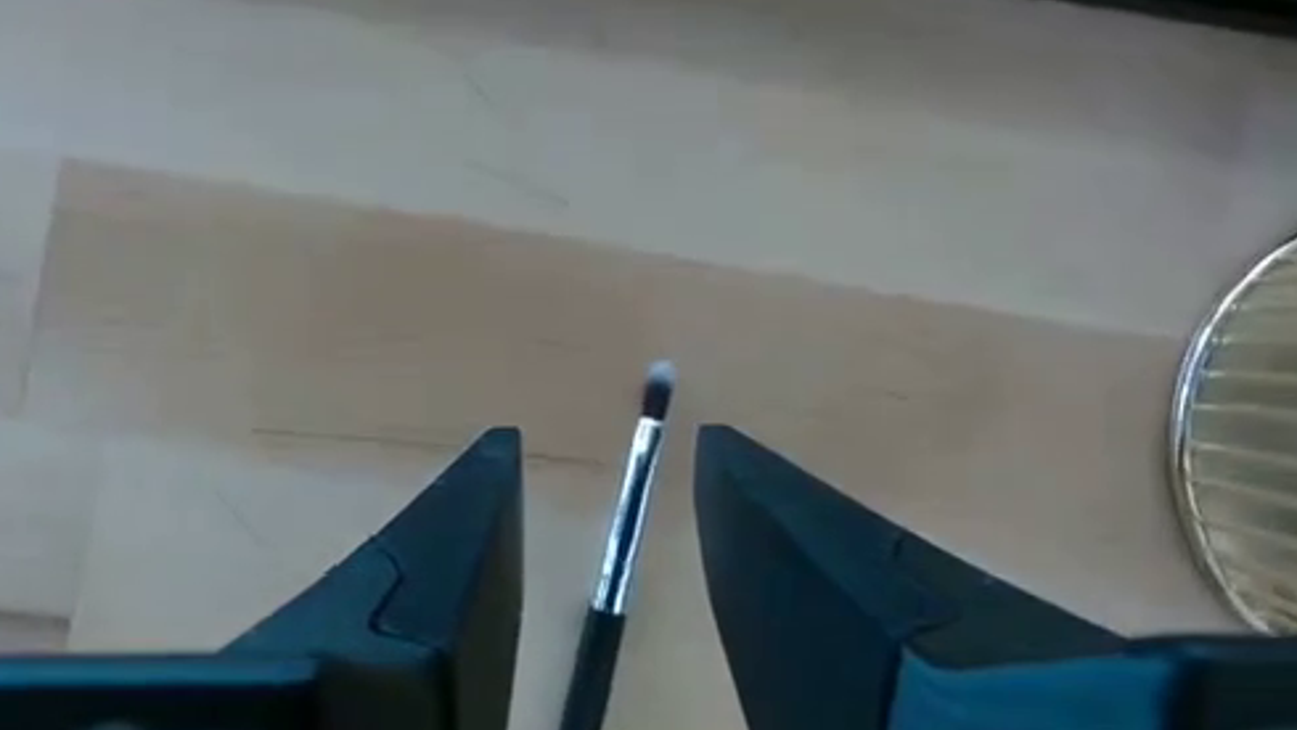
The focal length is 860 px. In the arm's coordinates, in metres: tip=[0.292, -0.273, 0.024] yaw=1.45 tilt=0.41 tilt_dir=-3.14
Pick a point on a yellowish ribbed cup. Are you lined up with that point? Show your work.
Yellowish ribbed cup: pixel (1287, 424)
Where the gripper would land: (621, 450)
Error right in the picture ≈ 0.096 m
Error up in the picture ≈ 0.005 m
Picture right, in the arm's axes = (cos(yaw), sin(yaw)) = (cos(1.45), sin(1.45)) = (0.121, 0.993)
Picture up, in the arm's axes = (-sin(yaw), cos(yaw)) = (-0.993, 0.121)
Move = error right × picture right + error up × picture up = 0.096 × (0.121, 0.993) + 0.005 × (-0.993, 0.121) = (0.007, 0.096) m
New position = tip + move = (0.292, -0.273) + (0.007, 0.096) = (0.299, -0.177) m
Distance to move = √(0.007² + 0.096²) = 0.096 m
Lined up (within 0.02 m)? 0.096 ≥ 0.02, so no
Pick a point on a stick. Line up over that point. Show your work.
Stick: pixel (631, 503)
Where the gripper would land: (621, 450)
Error right in the picture ≈ 0.002 m
Error up in the picture ≈ -0.008 m
Picture right, in the arm's axes = (cos(yaw), sin(yaw)) = (cos(1.45), sin(1.45)) = (0.121, 0.993)
Picture up, in the arm's axes = (-sin(yaw), cos(yaw)) = (-0.993, 0.121)
Move = error right × picture right + error up × picture up = 0.002 × (0.121, 0.993) + (-0.008) × (-0.993, 0.121) = (0.008, 0.001) m
New position = tip + move = (0.292, -0.273) + (0.008, 0.001) = (0.300, -0.272) m
Distance to move = √(0.008² + 0.001²) = 0.008 m
Lined up already (within 0.02 m)? 0.008 < 0.02, so yes
